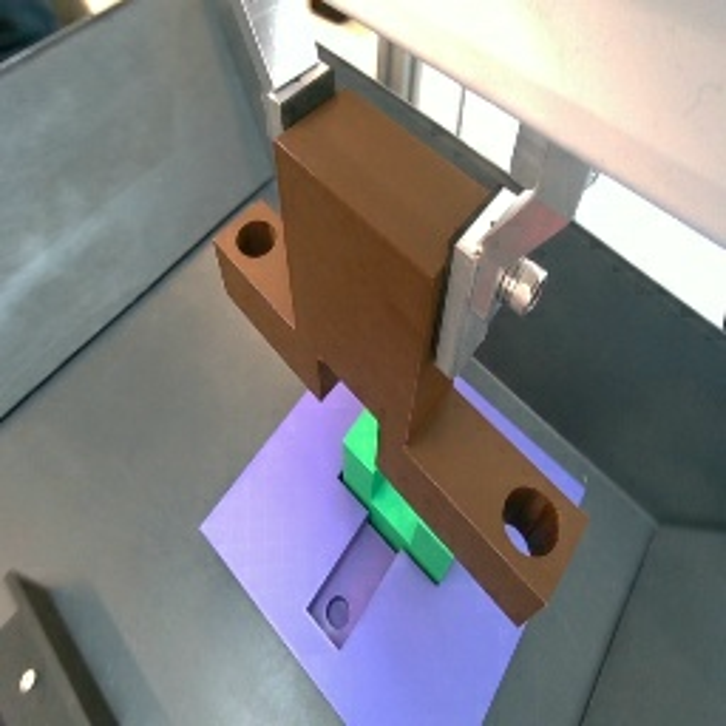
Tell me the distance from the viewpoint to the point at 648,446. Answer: 39.2 centimeters
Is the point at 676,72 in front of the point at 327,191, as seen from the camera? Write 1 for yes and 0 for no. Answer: 1
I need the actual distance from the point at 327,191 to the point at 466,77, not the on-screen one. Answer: 5.3 centimeters
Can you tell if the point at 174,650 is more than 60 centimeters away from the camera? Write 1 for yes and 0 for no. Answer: 0
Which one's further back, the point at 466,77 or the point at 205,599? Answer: The point at 205,599
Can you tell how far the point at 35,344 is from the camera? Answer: 45.8 centimeters
